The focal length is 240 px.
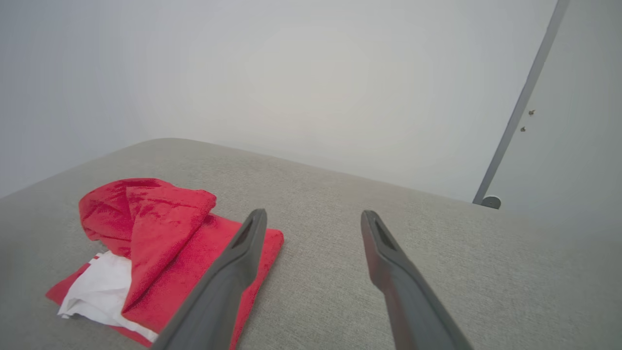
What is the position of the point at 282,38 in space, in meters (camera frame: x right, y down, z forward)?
(-0.069, -0.383, 0.591)

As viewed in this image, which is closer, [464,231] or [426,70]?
[464,231]

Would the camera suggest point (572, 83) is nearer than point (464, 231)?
No

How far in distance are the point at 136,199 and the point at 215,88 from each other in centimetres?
59.0

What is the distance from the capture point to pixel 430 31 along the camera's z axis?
46.6cm

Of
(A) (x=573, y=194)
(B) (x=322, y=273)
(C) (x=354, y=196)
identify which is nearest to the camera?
(B) (x=322, y=273)

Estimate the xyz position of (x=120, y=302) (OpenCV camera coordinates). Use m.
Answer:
(-0.171, 0.099, 0.210)

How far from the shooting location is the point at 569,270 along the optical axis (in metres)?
0.27

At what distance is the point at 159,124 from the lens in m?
0.90

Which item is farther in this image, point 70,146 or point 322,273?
point 70,146

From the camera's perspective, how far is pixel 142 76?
2.450ft

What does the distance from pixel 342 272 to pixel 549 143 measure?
2.002ft

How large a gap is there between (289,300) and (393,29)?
0.55 m

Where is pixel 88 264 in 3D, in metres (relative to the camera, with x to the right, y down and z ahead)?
(-0.245, 0.080, 0.255)

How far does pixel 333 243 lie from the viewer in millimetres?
292

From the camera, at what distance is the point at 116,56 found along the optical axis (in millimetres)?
734

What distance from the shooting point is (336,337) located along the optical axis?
8.11 inches

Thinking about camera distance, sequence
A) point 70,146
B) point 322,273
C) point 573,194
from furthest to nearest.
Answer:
point 70,146
point 573,194
point 322,273

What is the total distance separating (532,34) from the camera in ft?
1.33

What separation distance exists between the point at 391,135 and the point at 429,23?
23.6 centimetres

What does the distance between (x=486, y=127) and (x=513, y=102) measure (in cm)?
6.4

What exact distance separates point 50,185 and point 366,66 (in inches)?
26.91

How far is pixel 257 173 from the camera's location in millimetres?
452
